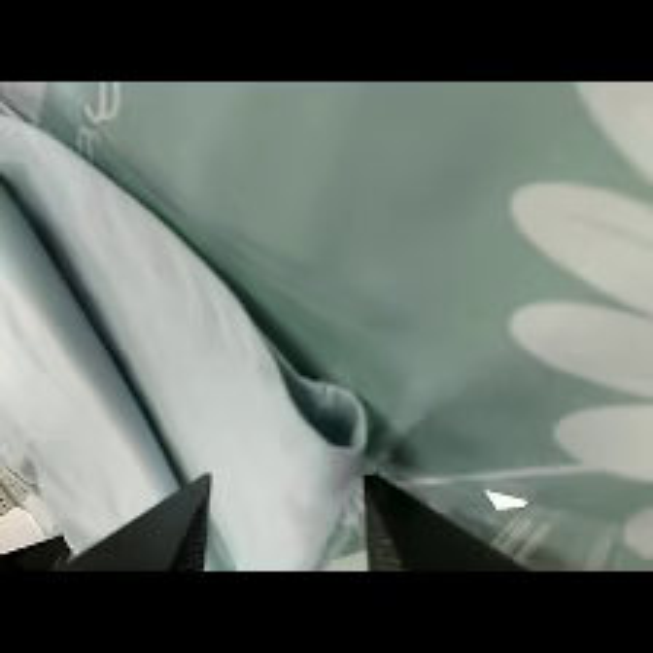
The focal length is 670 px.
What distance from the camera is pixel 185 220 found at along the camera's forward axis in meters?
0.166

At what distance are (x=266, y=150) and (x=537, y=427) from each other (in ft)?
0.242

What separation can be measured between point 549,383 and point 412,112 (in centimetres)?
5.1

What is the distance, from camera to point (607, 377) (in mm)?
107

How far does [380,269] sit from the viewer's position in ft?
0.421

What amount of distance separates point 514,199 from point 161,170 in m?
0.090

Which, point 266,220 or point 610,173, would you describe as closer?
point 610,173

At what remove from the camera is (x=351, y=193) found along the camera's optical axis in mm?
123

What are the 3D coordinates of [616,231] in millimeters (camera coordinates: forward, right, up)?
(96, 48, 19)

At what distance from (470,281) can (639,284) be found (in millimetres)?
27

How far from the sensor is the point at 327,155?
4.78 inches

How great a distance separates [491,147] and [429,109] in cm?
1.2

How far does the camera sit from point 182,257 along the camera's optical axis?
6.89 inches

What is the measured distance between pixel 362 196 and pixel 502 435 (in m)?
0.054

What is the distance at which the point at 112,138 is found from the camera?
0.168m

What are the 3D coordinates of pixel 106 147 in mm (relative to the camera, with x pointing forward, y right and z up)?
(173, -46, 56)

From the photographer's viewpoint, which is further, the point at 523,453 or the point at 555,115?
the point at 523,453

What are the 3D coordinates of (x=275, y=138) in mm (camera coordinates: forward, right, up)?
(128, -2, 43)

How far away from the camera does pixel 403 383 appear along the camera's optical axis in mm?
143

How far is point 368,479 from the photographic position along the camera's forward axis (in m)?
0.190

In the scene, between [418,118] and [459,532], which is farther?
[459,532]
